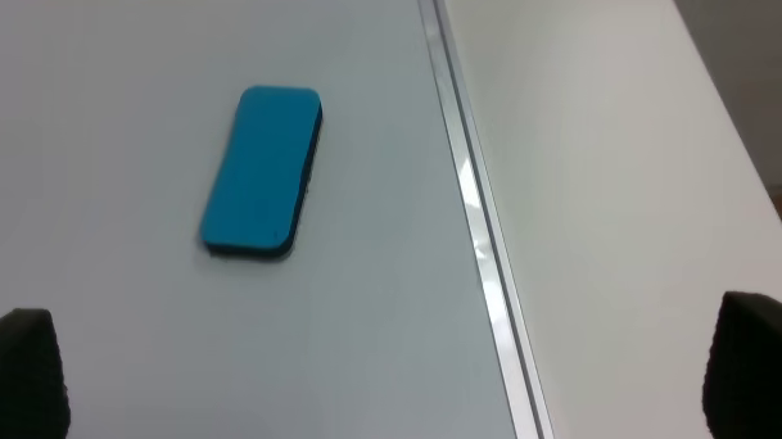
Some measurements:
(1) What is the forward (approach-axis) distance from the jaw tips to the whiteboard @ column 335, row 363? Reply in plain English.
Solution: Something like 8.6 in.
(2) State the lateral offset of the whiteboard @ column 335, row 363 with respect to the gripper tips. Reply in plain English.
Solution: Just about 0.6 in left.
